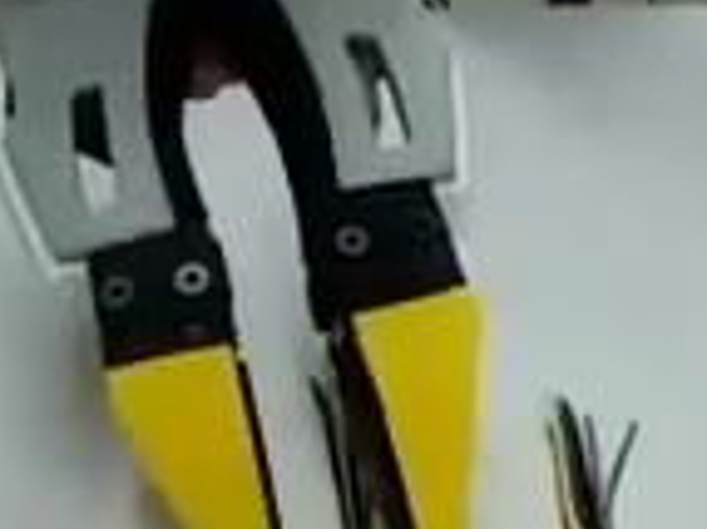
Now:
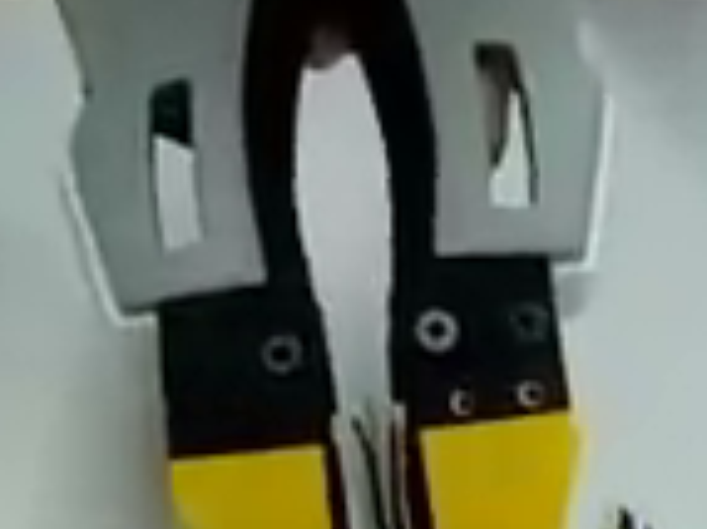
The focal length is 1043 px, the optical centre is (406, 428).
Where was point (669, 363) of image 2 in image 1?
[585, 287]
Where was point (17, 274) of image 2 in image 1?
out of view
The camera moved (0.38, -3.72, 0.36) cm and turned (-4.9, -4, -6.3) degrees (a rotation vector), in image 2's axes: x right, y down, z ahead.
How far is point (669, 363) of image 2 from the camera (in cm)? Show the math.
In image 1: (585, 287)
Lens distortion: small
Corrected for the turn = (585, 287) rotated by (4.9, 4, 6.3) degrees = (684, 218)
Shift in y = 218 - 363 = -145 px
Pixels from centre = 218 - 428 = -210 px
Depth = (focal length · move down - pixels from centre · move ahead) / shift = (1043 · (-3.72) - (-210) · 0.36) / (-145) = (-3879.96 - (-75.6)) / (-145) = -3804.36 / (-145) = 26.2 cm
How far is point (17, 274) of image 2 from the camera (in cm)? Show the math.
In image 1: out of view, so can't triangulate
Depth by eye ≈ 27.9 cm
